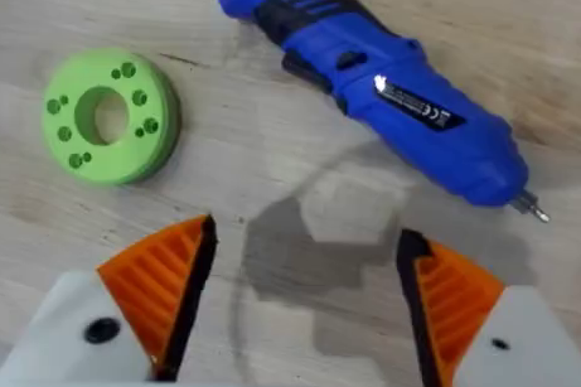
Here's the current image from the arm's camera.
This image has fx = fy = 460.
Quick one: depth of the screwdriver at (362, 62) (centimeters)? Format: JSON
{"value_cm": 24.8}
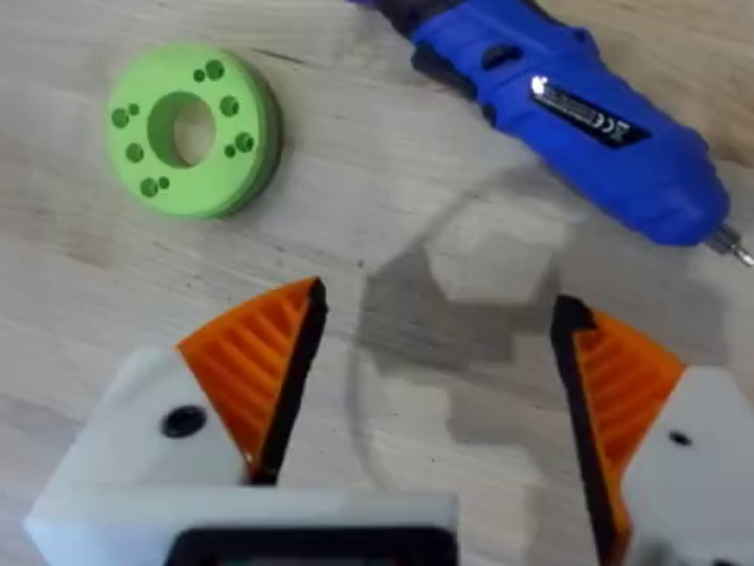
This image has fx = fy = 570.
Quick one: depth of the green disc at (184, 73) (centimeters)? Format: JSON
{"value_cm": 28.5}
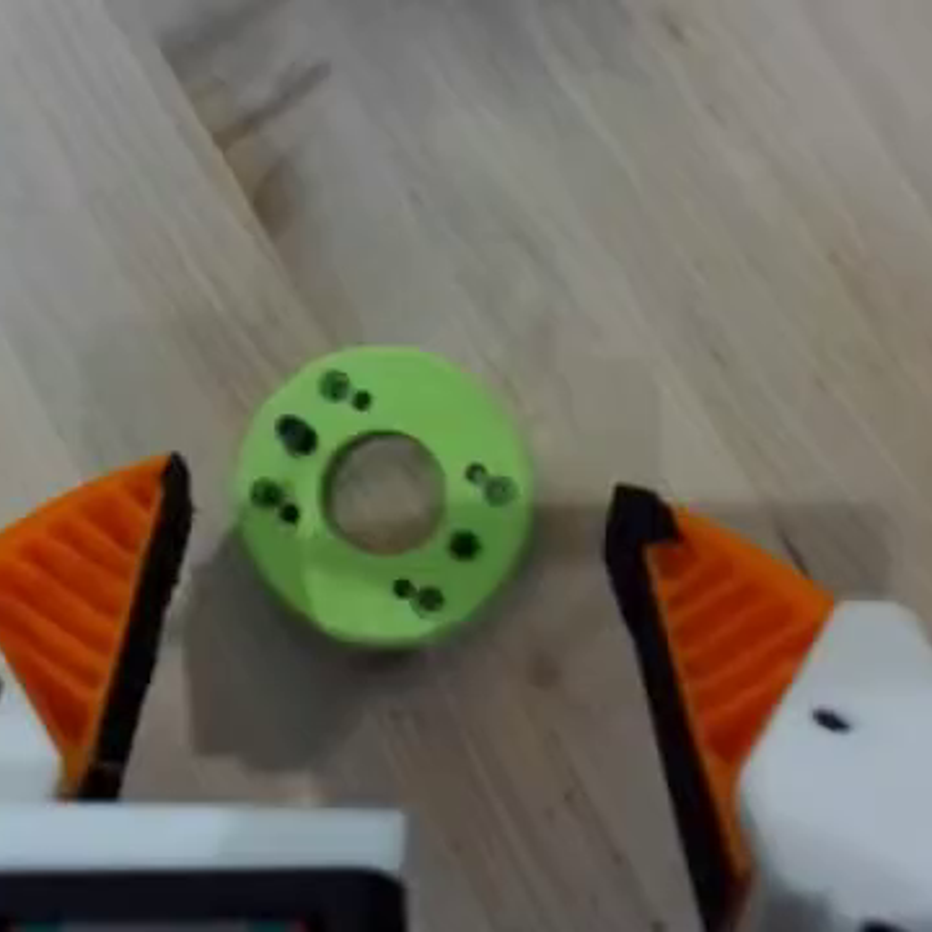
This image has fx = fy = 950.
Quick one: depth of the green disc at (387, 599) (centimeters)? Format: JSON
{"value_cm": 27.5}
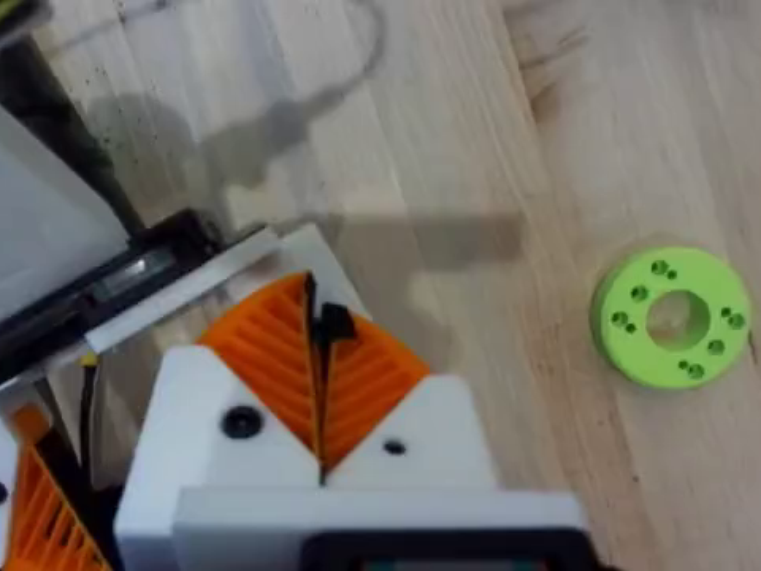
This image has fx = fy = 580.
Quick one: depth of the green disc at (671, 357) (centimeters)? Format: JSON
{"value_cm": 35.3}
